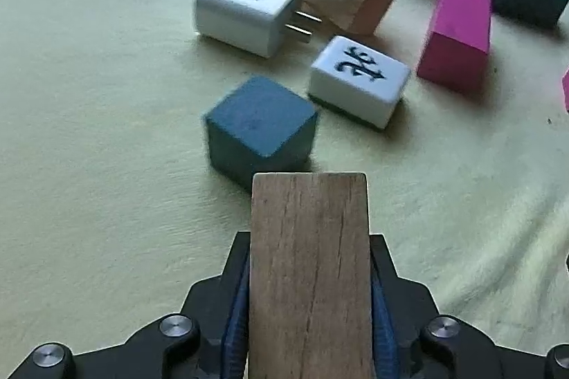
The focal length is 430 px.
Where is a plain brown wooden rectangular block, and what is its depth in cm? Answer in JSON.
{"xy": [309, 288], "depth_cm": 9.4}
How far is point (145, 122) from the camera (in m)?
0.172
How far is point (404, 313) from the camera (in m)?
0.084
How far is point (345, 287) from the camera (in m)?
0.094
